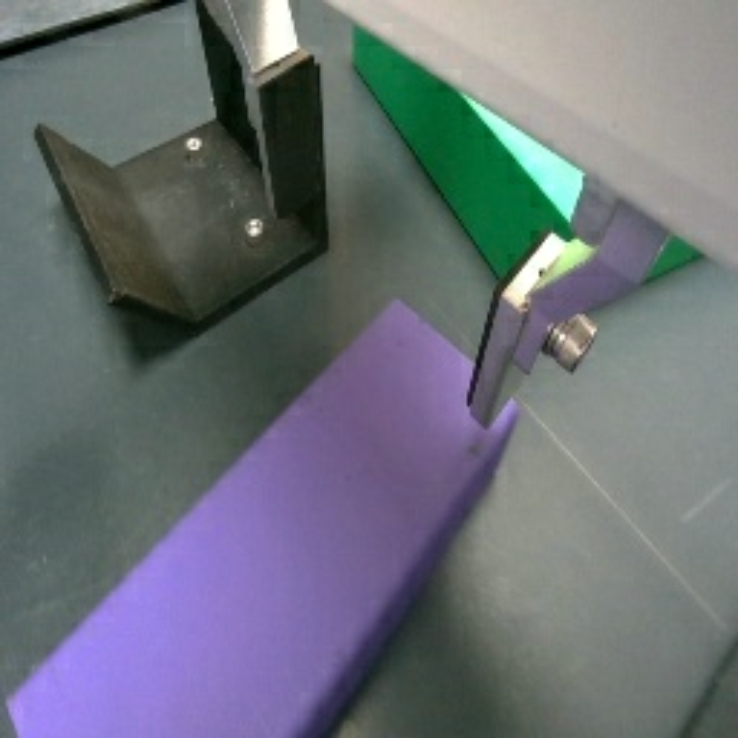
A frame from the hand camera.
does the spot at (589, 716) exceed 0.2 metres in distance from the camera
No.
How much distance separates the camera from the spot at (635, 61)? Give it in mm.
It's 55 millimetres away.
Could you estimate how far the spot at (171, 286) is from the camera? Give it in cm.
It's roughly 21.7 centimetres from the lens.
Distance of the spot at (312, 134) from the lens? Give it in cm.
It's 16.2 centimetres away.
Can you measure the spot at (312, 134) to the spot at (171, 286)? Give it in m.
About 0.098 metres.
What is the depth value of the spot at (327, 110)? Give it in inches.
That's 12.3 inches.
